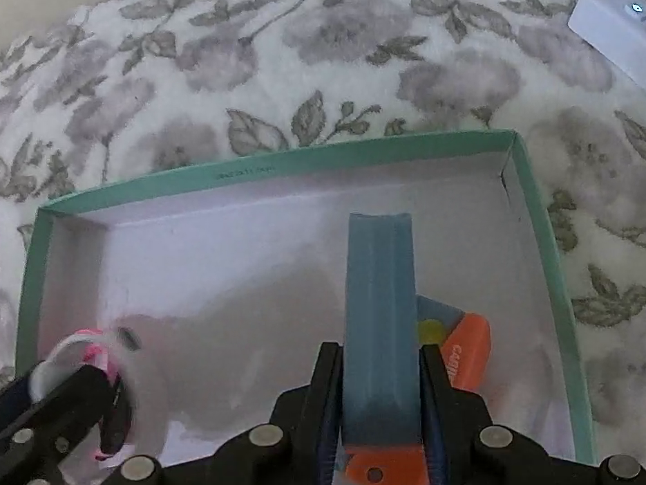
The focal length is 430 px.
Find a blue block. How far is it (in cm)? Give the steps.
Position in the image: (380, 313)
Opposite edges: (381, 216), (381, 446)
Apparent size = 446 - 216 = 230 px
Real size ≈ 6.1 cm
Depth = focal length × real size / apparent size = 430 × 6.1 / 230 = 11.4 cm
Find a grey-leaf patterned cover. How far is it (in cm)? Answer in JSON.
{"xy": [311, 42], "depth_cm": 23.0}
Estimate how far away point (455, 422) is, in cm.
8.4
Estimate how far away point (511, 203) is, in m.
0.180
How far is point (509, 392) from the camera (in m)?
0.154
